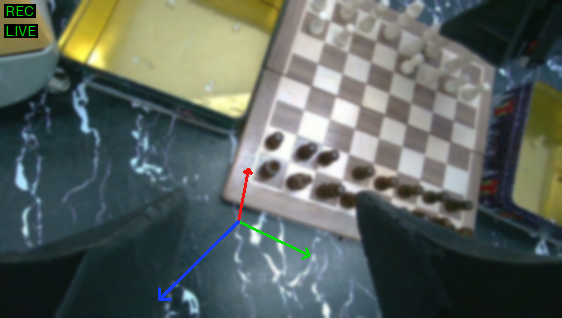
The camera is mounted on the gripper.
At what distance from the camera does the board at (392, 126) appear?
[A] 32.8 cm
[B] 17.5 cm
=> A
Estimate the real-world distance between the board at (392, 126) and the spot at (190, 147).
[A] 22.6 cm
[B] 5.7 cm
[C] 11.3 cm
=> A
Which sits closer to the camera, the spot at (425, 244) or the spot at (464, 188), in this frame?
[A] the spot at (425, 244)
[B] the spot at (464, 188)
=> A
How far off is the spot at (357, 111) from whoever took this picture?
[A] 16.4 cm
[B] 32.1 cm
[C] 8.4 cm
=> B
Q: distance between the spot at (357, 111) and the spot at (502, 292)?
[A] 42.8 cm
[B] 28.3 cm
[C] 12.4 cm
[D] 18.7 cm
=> B
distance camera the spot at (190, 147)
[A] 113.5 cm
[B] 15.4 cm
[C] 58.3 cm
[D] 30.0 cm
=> D
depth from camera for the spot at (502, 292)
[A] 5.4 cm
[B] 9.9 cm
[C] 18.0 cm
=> A
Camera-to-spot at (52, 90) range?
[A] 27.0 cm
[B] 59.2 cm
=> A
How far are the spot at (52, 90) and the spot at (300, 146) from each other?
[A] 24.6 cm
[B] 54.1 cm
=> A
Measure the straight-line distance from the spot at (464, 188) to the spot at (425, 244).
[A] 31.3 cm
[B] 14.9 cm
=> A
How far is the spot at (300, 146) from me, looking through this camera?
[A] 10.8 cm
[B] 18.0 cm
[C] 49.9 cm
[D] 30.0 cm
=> D
